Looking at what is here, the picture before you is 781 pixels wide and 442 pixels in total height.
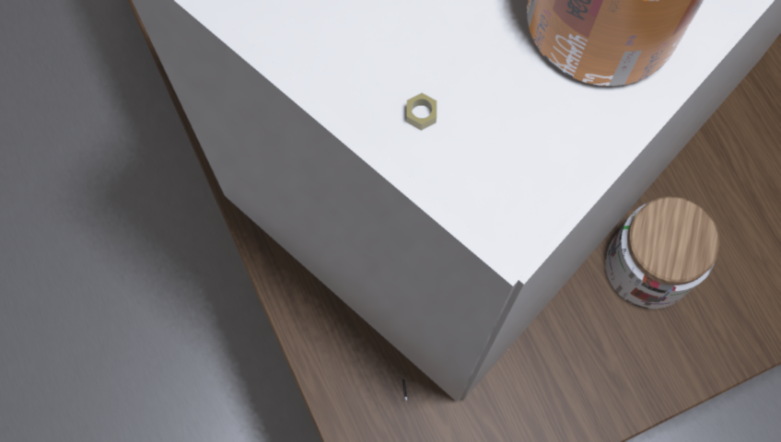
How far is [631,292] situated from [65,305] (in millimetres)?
992

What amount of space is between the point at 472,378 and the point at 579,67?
0.349 metres

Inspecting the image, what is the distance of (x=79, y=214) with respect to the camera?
1.616m

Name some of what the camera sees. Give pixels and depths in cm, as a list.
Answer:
- nut [425, 102]: 52.6 cm

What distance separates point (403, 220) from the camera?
21.84 inches

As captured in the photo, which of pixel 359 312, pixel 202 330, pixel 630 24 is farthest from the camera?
pixel 202 330

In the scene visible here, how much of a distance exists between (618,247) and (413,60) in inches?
16.52

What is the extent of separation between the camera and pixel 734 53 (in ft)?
1.950

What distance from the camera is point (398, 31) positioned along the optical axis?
54.4 cm

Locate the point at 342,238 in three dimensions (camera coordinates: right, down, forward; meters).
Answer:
(-0.035, 0.013, 0.720)

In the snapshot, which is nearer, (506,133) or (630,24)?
(630,24)

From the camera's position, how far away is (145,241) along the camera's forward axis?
160.2cm

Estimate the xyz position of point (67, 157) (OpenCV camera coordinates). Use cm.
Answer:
(-53.9, -10.5, 164.7)

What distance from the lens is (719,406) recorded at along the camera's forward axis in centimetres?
152.0

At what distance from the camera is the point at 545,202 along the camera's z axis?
1.684 feet

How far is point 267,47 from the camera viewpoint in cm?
54.1

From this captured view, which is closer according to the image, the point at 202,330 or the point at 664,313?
the point at 664,313

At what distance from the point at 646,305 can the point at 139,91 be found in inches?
41.60
